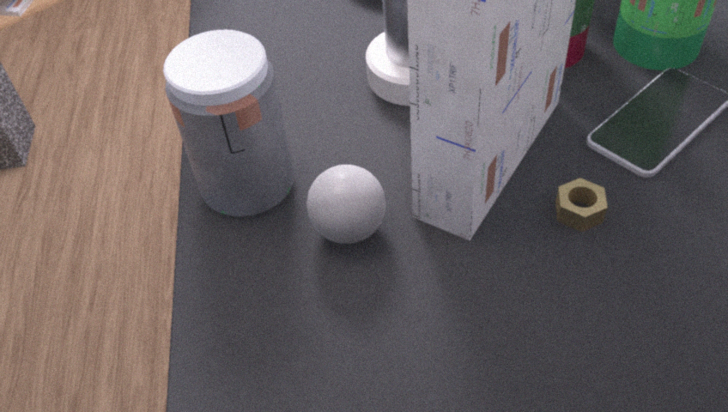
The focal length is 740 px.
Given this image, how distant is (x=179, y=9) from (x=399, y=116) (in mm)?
1895

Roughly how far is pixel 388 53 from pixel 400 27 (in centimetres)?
4.3

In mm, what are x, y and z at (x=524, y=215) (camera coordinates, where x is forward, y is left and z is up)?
(646, -141, -9)

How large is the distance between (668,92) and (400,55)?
0.266 meters

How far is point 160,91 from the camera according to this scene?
7.085ft

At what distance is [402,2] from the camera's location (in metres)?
0.679

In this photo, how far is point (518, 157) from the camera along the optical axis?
67.7 centimetres

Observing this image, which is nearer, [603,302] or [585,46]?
[603,302]

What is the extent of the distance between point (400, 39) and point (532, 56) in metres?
0.162

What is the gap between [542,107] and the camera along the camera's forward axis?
68.5 centimetres

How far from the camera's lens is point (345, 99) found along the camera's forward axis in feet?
2.504

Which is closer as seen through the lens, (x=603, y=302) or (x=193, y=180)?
(x=603, y=302)

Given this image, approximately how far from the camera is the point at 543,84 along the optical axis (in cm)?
65.8

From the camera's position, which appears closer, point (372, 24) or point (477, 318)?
point (477, 318)

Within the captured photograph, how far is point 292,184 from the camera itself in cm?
68.0

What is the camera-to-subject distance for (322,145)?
0.721 meters

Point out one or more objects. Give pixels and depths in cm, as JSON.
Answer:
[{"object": "ball", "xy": [346, 203], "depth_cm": 59.1}, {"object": "nut", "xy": [584, 196], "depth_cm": 64.5}, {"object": "jar", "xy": [230, 121], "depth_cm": 57.6}, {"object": "phone", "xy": [658, 122], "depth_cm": 70.0}]

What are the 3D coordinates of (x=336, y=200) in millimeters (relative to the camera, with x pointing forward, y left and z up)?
(592, 22, 4)
